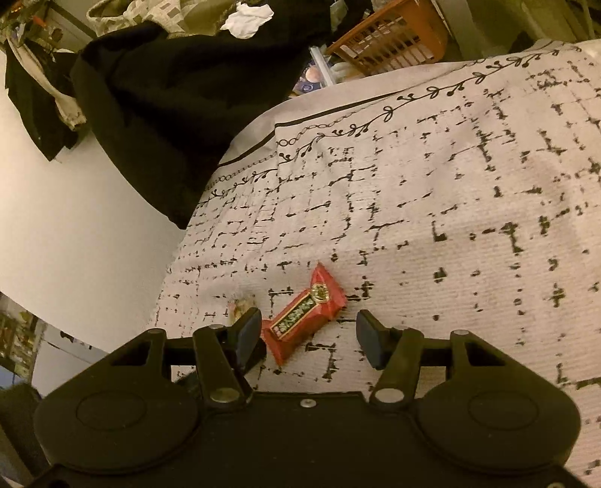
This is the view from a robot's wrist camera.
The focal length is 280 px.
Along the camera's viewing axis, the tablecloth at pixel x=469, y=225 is 5in out.
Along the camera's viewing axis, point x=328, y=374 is 6in out.
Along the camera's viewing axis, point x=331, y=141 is 10in out.
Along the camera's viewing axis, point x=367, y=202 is 8in out.
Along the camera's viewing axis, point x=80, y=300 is 37in out.
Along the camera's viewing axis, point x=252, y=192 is 13in out.
